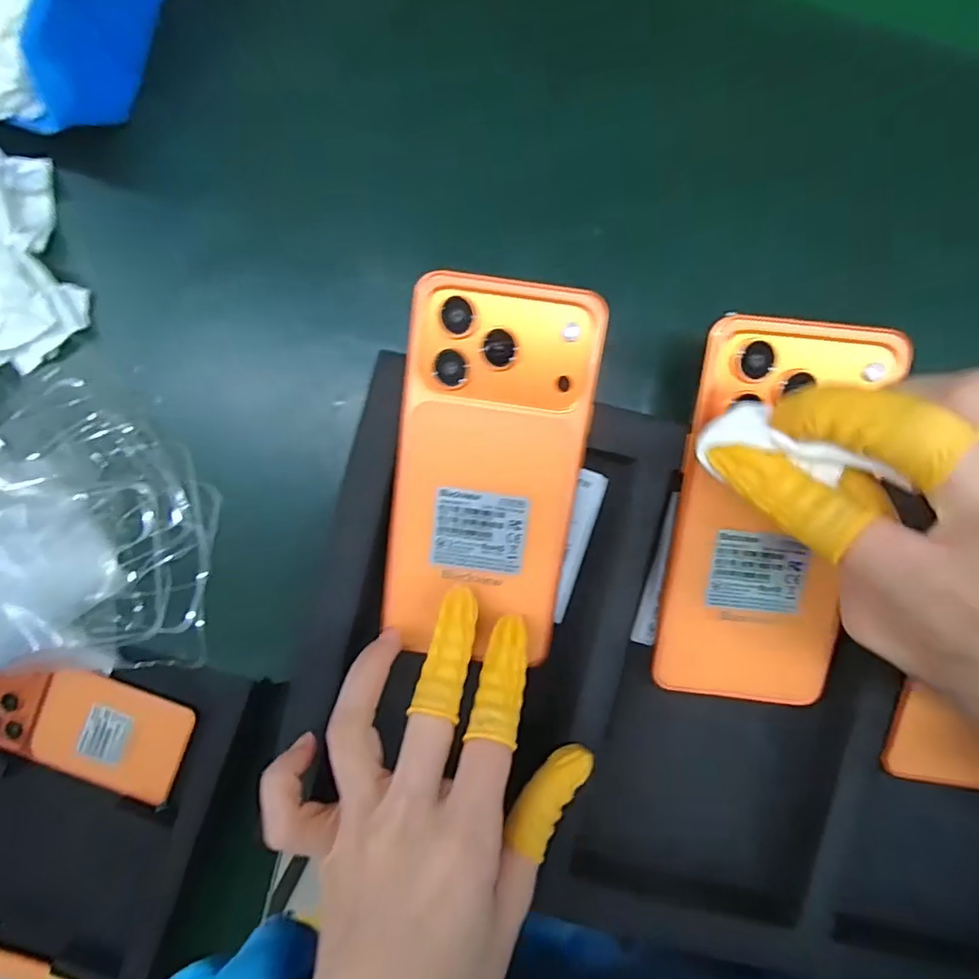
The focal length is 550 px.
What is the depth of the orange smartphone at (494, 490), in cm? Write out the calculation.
Opposite edges: (522, 282), (479, 650)
Actual size across the view ≈ 15.6 cm
Size in the image = √((522 − 479)² + (650 − 282)²) = 371 px
Depth = focal length × actual size / size in the image = 550 × 15.6 / 371 = 23.1 cm
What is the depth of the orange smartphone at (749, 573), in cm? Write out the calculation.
Opposite edges: (815, 319), (737, 700)
Actual size across the view ≈ 16.2 cm
Size in the image = √((815 − 737)² + (700 − 319)²) = 389 px
Depth = focal length × actual size / size in the image = 550 × 16.2 / 389 = 22.9 cm
